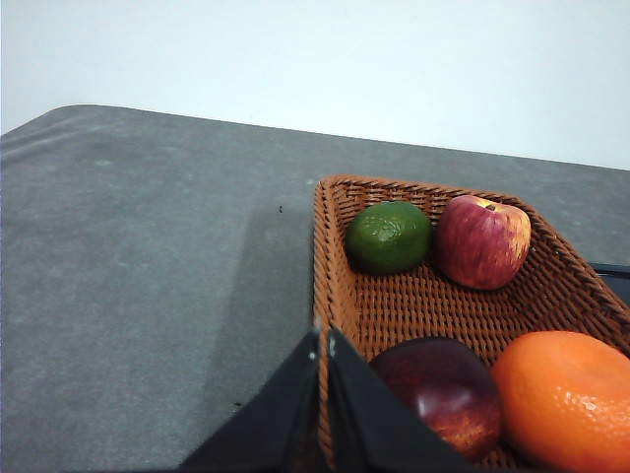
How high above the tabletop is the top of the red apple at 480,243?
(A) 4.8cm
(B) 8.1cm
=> B
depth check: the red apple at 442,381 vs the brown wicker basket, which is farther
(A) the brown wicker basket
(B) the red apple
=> A
